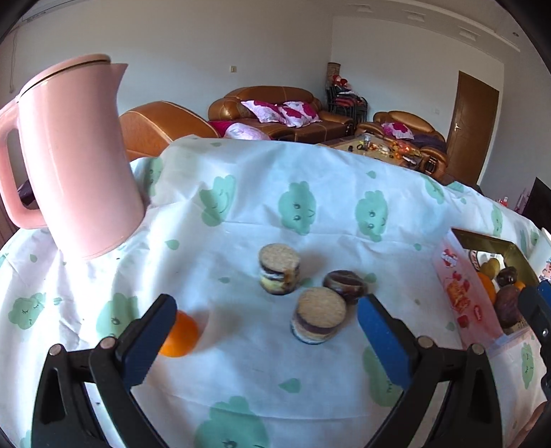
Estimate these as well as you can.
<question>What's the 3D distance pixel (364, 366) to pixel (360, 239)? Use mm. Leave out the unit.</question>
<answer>142</answer>
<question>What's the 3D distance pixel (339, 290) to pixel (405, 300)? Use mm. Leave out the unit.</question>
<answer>82</answer>
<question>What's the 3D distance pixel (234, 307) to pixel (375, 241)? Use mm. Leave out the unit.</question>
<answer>173</answer>
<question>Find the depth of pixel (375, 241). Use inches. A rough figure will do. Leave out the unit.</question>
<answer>9</answer>
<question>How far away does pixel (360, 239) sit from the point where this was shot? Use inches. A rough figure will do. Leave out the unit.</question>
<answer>9</answer>
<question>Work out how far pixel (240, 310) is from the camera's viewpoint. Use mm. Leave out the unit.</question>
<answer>158</answer>
